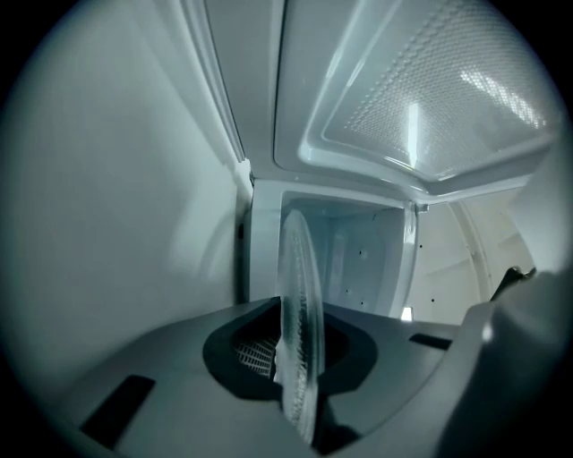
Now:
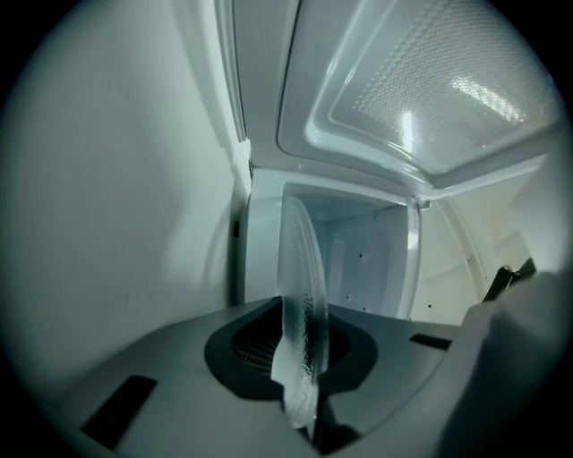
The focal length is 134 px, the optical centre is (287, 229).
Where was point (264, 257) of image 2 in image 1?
[266, 259]
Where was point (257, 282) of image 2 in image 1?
[261, 279]
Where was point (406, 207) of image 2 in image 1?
[404, 210]
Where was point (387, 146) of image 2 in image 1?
[382, 158]
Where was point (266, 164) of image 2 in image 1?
[265, 175]
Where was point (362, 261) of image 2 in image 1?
[361, 258]
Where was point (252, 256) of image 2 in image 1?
[255, 259]
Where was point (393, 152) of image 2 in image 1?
[389, 164]
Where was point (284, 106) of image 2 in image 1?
[277, 133]
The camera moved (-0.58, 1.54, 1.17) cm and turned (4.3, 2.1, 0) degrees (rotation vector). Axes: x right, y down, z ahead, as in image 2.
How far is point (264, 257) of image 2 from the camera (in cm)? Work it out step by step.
Same point in image 1: (266, 259)
Lens distortion: small
Corrected for the turn = (266, 259) rotated by (-4.3, -2.1, 0) degrees = (260, 270)
Shift in y = 270 - 257 = 13 px
Pixels from centre = 270 - 229 = 41 px
Depth = (focal length * move down - pixels from centre * move ahead) / shift = (134 * 1.54 - 41 * 1.17) / 13 = (206.36 - 47.97) / 13 = 158.39 / 13 = 12.2 cm
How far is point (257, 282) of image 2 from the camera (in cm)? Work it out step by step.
Same point in image 1: (261, 279)
Lens distortion: small
Corrected for the turn = (261, 279) rotated by (-4.3, -2.1, 0) degrees = (255, 291)
Shift in y = 291 - 282 = 9 px, too small to triangulate
Depth by eye ≈ 11.1 cm
